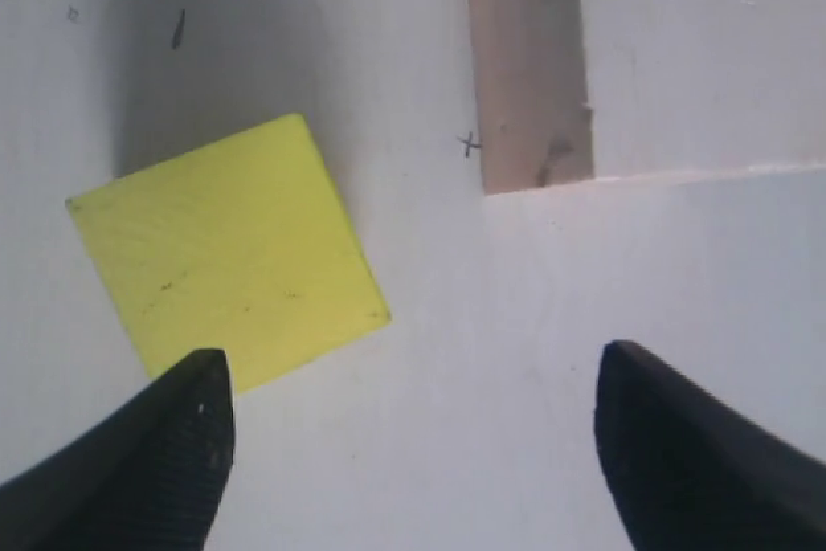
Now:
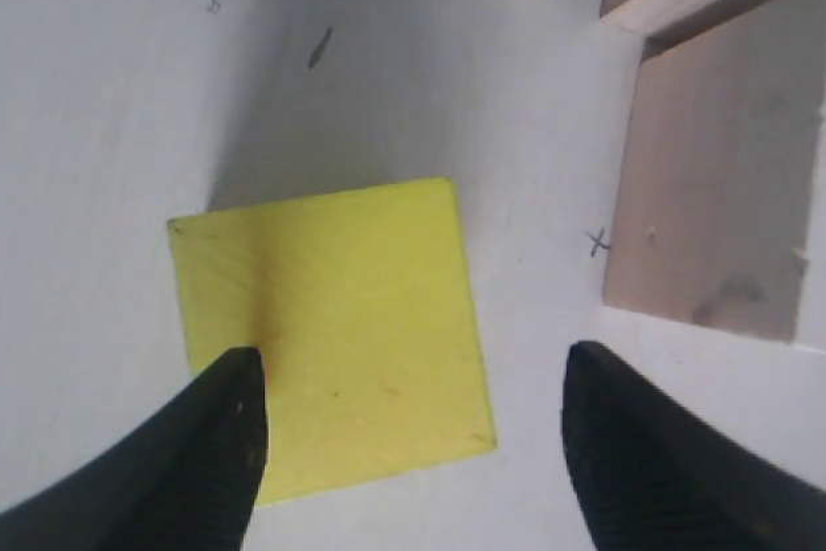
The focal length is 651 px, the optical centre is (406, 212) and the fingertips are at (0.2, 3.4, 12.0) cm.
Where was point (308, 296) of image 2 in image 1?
[202, 236]
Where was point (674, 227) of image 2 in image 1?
[514, 114]
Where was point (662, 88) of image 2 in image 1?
out of view
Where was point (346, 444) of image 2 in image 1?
[264, 346]
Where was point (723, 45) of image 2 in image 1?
out of view
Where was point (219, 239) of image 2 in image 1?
[112, 206]
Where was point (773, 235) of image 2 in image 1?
[568, 96]
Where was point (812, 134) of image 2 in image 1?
[575, 7]
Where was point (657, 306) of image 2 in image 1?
[518, 182]
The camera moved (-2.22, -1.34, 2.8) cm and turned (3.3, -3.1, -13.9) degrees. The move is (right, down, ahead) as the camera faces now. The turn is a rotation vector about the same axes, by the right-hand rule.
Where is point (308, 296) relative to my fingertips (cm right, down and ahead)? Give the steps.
In image 1: (202, 236)
Lens distortion: small
Corrected for the turn = (202, 236) rotated by (-3.3, 3.1, 13.9) degrees = (235, 228)
Disparity in x = 235 - 308 = -73 px
Pixels from centre = 235 - 406 = -171 px
Depth = (focal length * move right - pixels from centre * move ahead) / disparity = (651 * (-2.22) - (-171) * 2.8) / (-73) = (-1445.22 - (-478.8)) / (-73) = -966.42 / (-73) = 13.2 cm
Right of the camera = (x - centre x) * depth / focal length = (308 - 406) * 13.2 / 651 = -2.0 cm
Down from the camera = (y - centre y) * depth / focal length = (296 - 212) * 13.2 / 651 = 1.7 cm
From the fingertips = (right, down, depth) - fingertips = (-2.0, 1.7, 13.2) - (0.2, 3.4, 12.0) = (-2.2, -1.7, 1.2) cm
Between the fingers? no
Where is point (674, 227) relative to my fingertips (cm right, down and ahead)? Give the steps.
In image 1: (514, 114)
Lens distortion: small
Corrected for the turn = (514, 114) rotated by (-3.3, 3.1, 13.9) degrees = (566, 184)
Disparity in x = 566 - 674 = -108 px
Pixels from centre = 566 - 406 = 160 px
Depth = (focal length * move right - pixels from centre * move ahead) / disparity = (651 * (-2.22) - 160 * 2.8) / (-108) = (-1445.22 - 448) / (-108) = -1893.22 / (-108) = 17.5 cm
Right of the camera = (x - centre x) * depth / focal length = (674 - 406) * 17.5 / 651 = 7.2 cm
Down from the camera = (y - centre y) * depth / focal length = (227 - 212) * 17.5 / 651 = 0.4 cm
From the fingertips = (right, down, depth) - fingertips = (7.2, 0.4, 17.5) - (0.2, 3.4, 12.0) = (7.0, -3.0, 5.5) cm
Between the fingers? no
